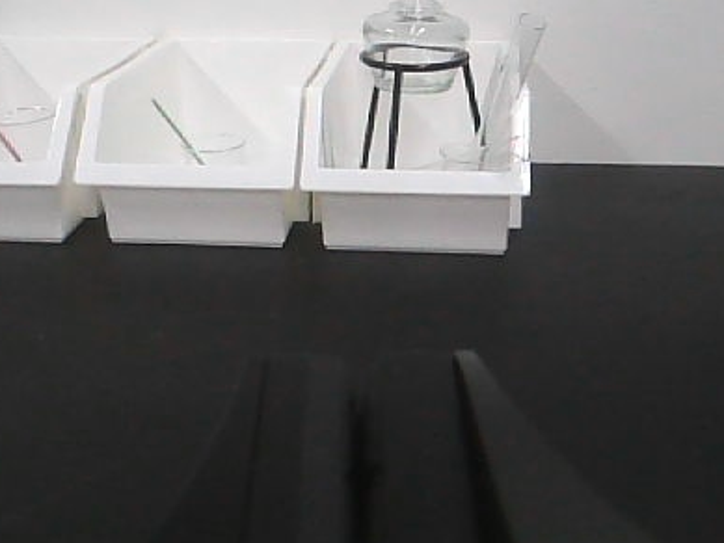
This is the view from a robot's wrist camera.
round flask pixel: [415, 12]
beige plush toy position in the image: No beige plush toy visible.
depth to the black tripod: 62.8 cm.
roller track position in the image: Not visible.
